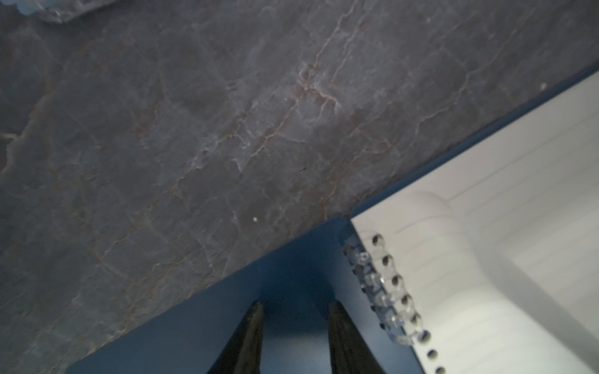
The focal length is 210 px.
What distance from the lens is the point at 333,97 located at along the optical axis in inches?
3.51

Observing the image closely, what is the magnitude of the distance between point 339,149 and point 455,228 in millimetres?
63

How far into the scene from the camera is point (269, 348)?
0.099 m

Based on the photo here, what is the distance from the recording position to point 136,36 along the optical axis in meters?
0.084

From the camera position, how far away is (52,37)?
0.274 ft

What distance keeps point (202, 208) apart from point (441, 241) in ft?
0.355

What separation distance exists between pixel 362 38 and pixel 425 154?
5.4cm

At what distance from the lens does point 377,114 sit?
3.56 inches

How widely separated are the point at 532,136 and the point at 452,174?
0.038 meters

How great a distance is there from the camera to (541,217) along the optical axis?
0.315ft

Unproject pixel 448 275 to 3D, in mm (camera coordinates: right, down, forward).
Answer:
(70, 37, 97)

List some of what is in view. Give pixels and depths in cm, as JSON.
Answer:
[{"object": "cover", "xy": [210, 330], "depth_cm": 9.7}]

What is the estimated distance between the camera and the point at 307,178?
3.63 inches

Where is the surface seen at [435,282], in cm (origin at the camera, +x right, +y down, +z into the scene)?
(6.4, 4.1, 9.7)

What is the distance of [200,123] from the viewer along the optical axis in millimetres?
89
